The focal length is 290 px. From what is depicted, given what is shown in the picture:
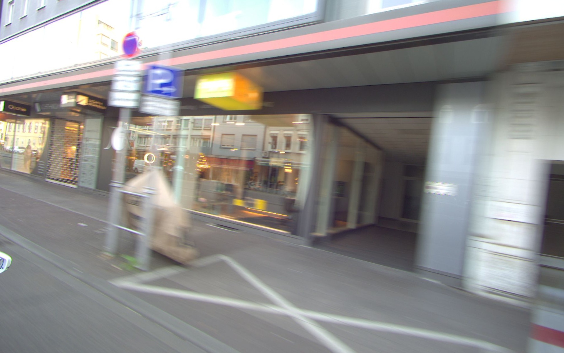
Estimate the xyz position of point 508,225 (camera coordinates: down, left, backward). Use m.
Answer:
(0.64, -3.63, -4.68)

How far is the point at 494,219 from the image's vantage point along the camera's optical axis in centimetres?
488

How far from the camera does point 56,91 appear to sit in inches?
396

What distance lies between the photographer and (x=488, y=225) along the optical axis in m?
4.94

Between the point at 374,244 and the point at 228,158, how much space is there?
12.5 m

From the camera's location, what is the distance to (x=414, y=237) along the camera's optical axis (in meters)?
9.73

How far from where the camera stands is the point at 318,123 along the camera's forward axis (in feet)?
21.5

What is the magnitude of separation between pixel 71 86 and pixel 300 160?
874 centimetres

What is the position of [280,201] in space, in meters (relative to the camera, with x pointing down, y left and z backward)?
(0.58, 0.10, -10.18)

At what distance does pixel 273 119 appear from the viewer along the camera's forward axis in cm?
829

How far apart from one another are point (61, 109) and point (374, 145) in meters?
12.5

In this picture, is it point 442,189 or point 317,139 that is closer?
point 442,189

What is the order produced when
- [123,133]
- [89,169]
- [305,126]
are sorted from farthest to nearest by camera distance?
[89,169] > [123,133] > [305,126]

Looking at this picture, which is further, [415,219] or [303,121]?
[415,219]

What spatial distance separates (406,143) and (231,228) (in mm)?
6143

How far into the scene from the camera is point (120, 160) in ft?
39.9

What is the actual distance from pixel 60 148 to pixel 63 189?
390cm

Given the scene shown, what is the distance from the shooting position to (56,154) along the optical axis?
1452 centimetres

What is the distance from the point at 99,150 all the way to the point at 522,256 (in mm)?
13114

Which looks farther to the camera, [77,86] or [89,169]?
[89,169]

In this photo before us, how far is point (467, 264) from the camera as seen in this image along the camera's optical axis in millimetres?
4897

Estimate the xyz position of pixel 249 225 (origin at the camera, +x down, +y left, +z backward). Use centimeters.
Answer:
(100, 87, -740)

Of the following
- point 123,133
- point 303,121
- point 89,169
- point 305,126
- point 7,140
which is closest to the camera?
point 303,121
